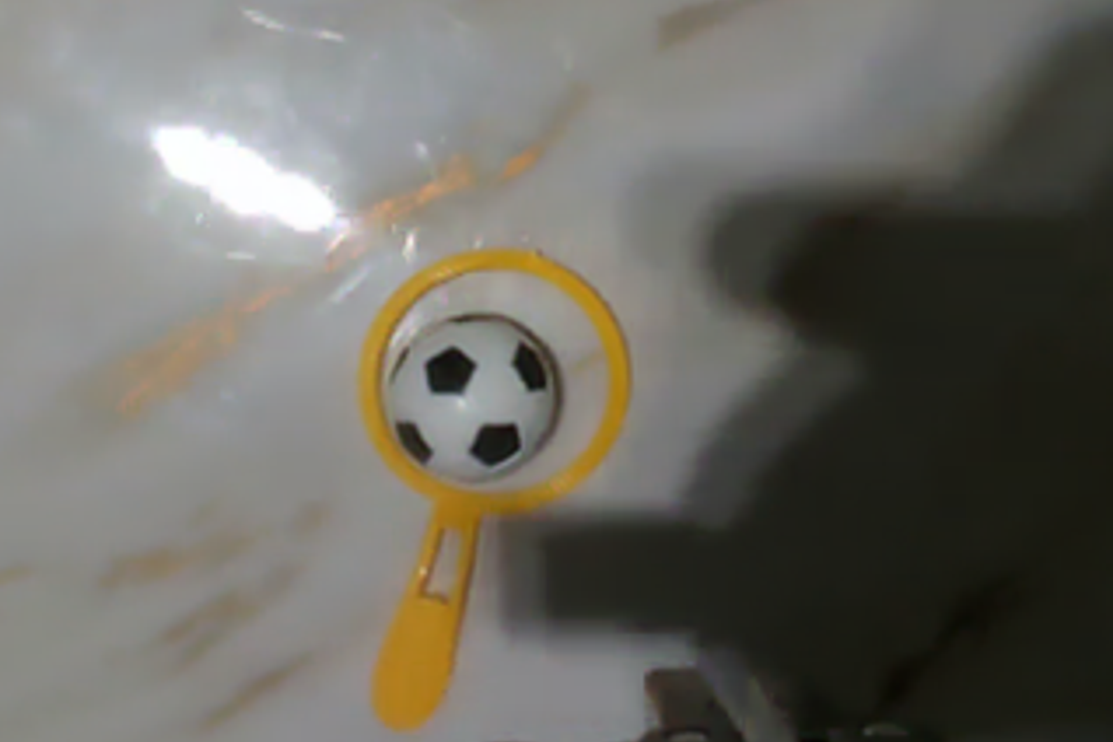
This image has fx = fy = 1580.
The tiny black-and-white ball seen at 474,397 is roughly 4 centimetres across.
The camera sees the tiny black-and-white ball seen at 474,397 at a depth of 32 centimetres.
